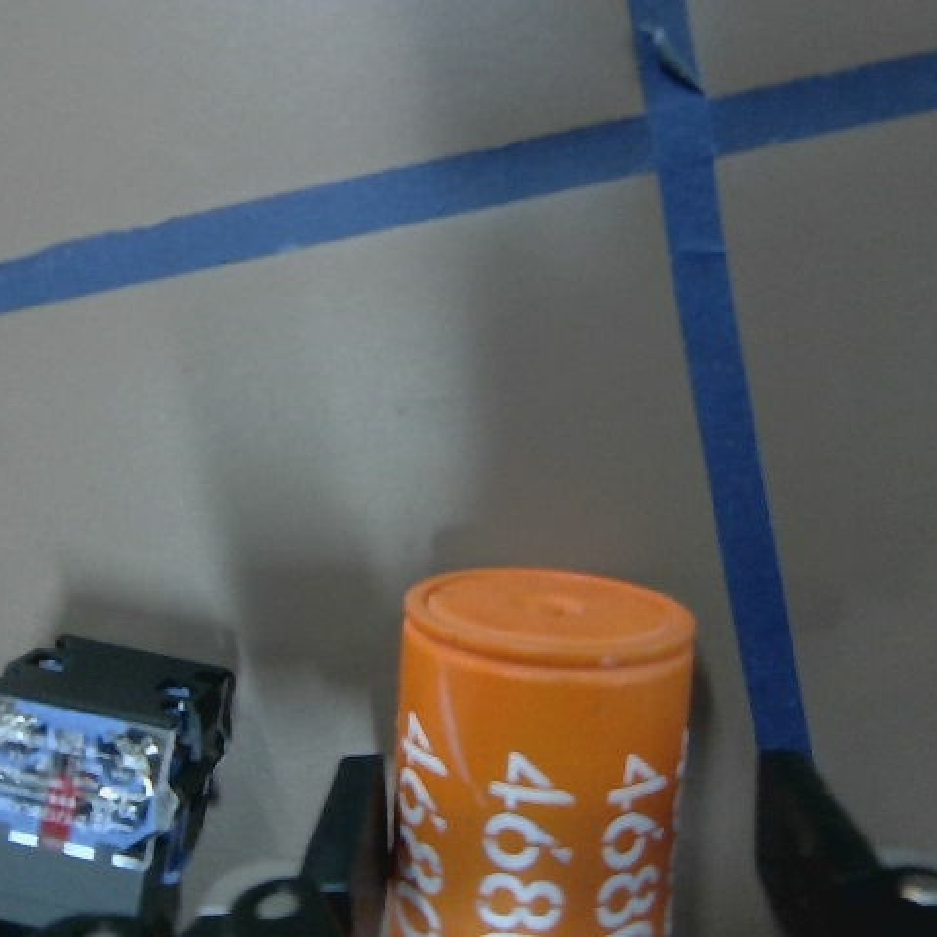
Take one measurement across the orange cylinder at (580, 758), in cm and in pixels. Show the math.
Physical size ≈ 4.3 cm
Endpoints: (397, 749), (681, 763)
Size in pixels = √((681 - 397)² + (763 - 749)²) = 284 px
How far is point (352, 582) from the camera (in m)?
0.168
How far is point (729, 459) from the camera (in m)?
0.164
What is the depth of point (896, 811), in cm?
17.1
